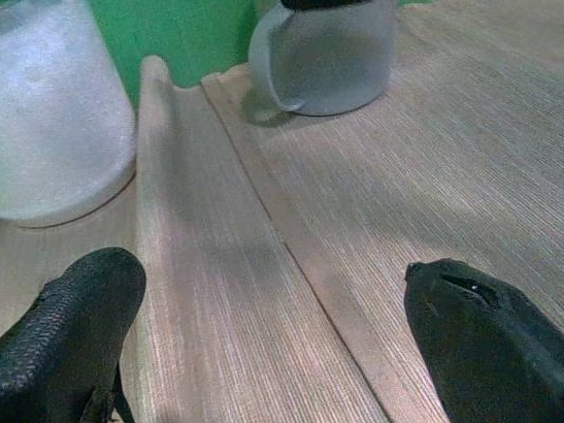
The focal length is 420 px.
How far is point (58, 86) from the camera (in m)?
0.216
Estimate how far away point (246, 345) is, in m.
0.187
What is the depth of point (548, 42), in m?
0.297
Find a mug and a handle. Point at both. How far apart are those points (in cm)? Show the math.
Mug: pixel (320, 62), depth ≈ 24.9 cm
Handle: pixel (278, 15), depth ≈ 23.1 cm
Offset in the image plane ≈ 3.2 cm
Depth offset = 24.9 - 23.1 = 1.8 cm
Straight-line distance = √(offset in the image plane² + depth offset²) = √(3.2² + 1.8²) = 3.7 cm
